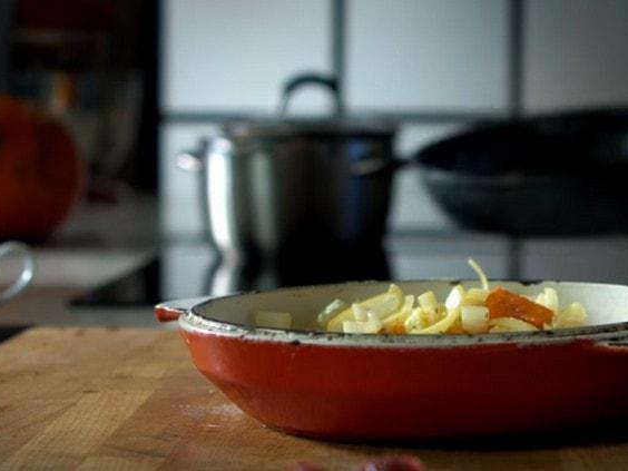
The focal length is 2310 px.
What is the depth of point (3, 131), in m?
2.555
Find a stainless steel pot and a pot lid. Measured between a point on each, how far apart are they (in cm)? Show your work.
Stainless steel pot: pixel (295, 179), depth: about 236.7 cm
Pot lid: pixel (308, 128), depth: about 237.8 cm
Difference in the image plane: about 5.5 cm
Depth difference = 237.8 - 236.7 = 1.1 cm
Total distance = sqrt(difference in the image plane^2 + depth difference^2) = sqrt(5.5^2 + 1.1^2) = 5.6 cm
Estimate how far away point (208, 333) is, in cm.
137.8
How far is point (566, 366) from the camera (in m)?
1.337
